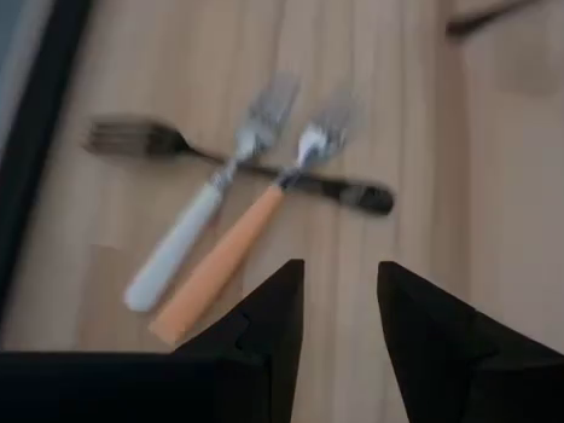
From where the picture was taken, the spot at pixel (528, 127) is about 27 cm away.
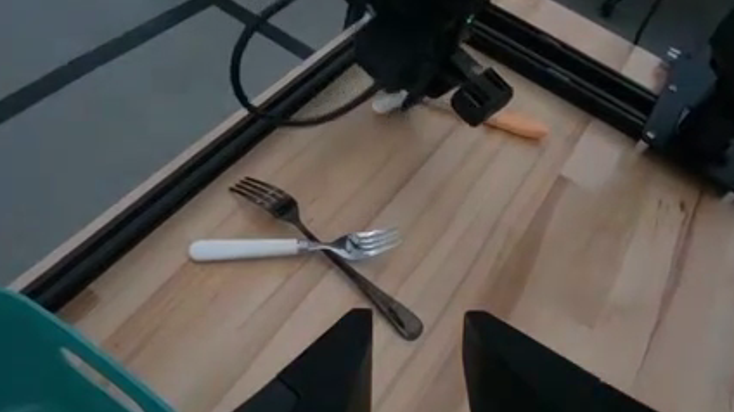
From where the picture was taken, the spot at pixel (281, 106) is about 54 cm away.
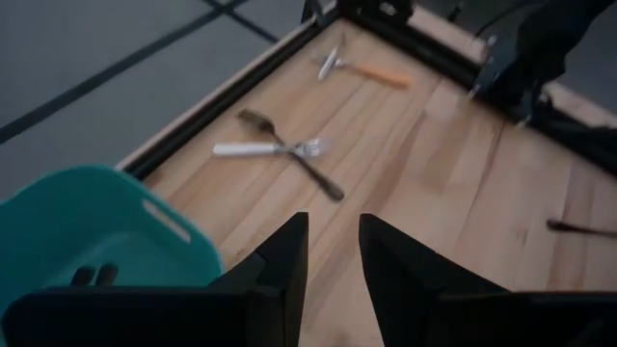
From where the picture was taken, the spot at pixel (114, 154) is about 129 cm away.
